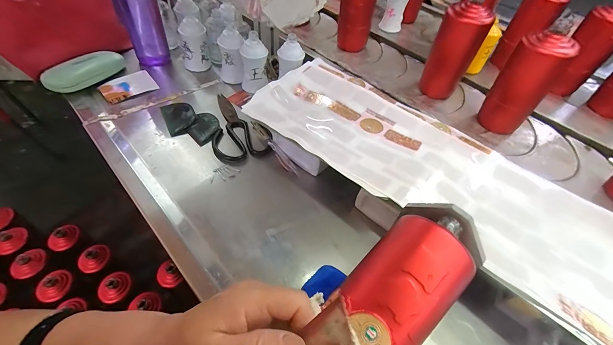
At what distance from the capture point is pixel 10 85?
1.442 meters

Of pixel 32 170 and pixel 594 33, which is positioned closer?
pixel 594 33

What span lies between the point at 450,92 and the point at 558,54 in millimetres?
190

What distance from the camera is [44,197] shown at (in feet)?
3.827

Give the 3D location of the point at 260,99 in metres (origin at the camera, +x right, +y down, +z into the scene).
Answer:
(-0.081, -0.130, 0.511)

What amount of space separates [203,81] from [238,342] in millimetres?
577

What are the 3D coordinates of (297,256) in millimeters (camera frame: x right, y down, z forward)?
(-12, 117, 401)

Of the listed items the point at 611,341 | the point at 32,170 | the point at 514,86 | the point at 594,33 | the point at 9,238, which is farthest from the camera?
the point at 32,170

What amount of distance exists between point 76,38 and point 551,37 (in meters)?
0.869

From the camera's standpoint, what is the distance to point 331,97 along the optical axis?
550 millimetres

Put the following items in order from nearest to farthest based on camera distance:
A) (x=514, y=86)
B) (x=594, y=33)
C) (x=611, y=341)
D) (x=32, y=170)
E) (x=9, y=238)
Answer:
(x=611, y=341)
(x=514, y=86)
(x=594, y=33)
(x=9, y=238)
(x=32, y=170)

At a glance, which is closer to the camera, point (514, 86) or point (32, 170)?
point (514, 86)

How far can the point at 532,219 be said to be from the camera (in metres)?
0.398

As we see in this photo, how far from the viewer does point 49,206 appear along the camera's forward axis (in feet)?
3.817

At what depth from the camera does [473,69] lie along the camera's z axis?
652 millimetres

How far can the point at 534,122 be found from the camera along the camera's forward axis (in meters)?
0.571

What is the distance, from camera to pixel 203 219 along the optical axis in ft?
1.352

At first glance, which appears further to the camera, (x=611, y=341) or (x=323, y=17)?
(x=323, y=17)

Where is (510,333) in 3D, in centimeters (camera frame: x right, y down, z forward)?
(24.7, 19.5, 35.0)

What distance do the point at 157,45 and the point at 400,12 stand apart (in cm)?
60.2

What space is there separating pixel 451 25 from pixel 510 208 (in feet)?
1.107

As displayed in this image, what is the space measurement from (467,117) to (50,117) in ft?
5.590

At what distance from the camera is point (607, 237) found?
38.1 centimetres
